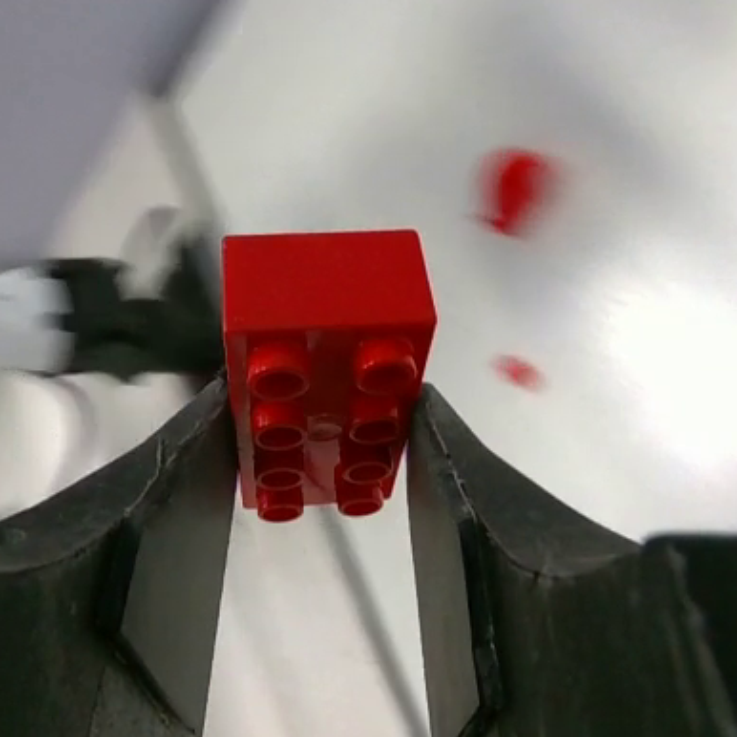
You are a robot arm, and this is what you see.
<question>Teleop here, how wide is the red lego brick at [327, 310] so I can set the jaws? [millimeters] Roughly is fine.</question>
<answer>31 mm</answer>
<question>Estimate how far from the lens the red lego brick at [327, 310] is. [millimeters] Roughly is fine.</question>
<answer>110 mm</answer>
